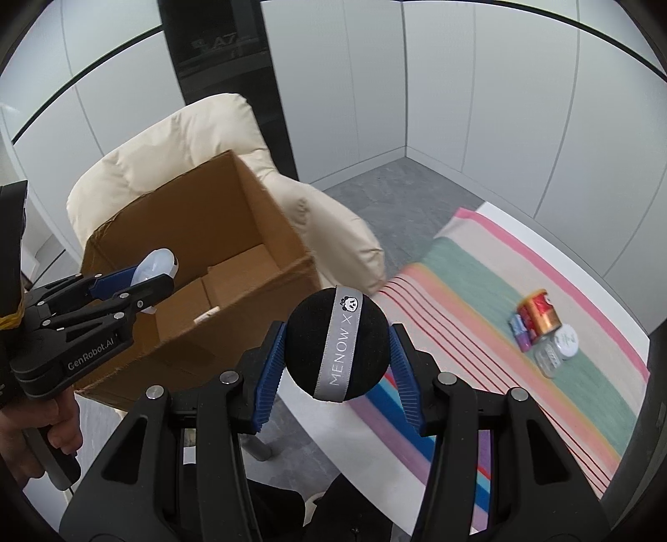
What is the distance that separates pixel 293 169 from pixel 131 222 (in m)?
0.95

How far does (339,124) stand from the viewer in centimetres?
114.1

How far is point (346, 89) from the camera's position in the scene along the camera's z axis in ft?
3.35

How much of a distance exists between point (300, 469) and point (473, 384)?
1.901 feet

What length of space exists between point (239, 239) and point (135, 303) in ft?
1.19

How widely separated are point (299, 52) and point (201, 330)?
3.615ft

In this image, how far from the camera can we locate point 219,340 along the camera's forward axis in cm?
20.5

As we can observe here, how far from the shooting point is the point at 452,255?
1.314 ft

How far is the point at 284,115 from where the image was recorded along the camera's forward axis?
96.4 cm

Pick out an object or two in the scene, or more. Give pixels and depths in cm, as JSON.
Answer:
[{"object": "copper can", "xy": [538, 313], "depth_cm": 26.1}, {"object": "striped cloth", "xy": [480, 267], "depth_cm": 37.9}, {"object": "black round puff", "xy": [317, 334], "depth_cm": 11.0}, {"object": "case", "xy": [156, 263], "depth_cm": 17.1}]

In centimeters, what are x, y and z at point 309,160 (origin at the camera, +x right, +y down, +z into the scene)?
(-12.6, -50.1, 118.8)

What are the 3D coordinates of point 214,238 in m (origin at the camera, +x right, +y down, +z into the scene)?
(-0.224, -0.046, 0.442)

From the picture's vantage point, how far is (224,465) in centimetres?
4.0

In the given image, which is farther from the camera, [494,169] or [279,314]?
[494,169]

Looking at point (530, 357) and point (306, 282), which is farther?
point (530, 357)

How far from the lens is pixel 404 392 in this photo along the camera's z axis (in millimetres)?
83

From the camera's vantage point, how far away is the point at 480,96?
842 millimetres

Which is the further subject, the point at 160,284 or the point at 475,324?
the point at 475,324
